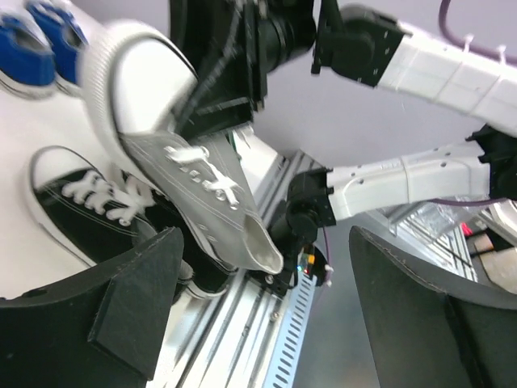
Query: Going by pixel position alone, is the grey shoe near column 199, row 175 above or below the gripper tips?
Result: above
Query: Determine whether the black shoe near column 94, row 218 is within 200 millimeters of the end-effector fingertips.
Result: no
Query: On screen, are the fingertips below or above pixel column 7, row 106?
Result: below
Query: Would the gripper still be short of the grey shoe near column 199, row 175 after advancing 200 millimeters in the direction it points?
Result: no
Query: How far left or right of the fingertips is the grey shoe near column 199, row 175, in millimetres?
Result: 50 millimeters left
